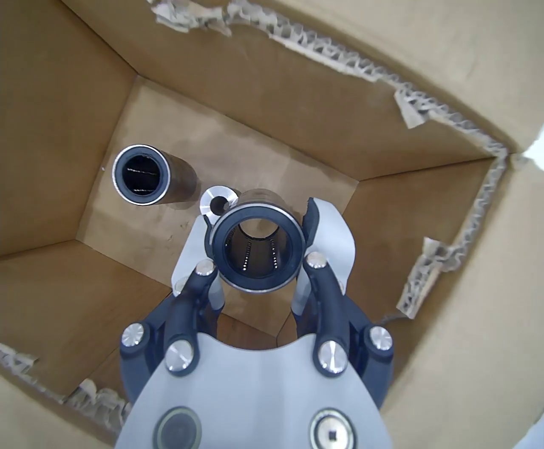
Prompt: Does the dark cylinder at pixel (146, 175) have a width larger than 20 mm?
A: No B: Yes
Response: B: Yes

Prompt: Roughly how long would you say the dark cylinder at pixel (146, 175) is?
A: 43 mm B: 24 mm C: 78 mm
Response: C: 78 mm

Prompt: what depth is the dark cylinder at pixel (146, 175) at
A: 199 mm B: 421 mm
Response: A: 199 mm

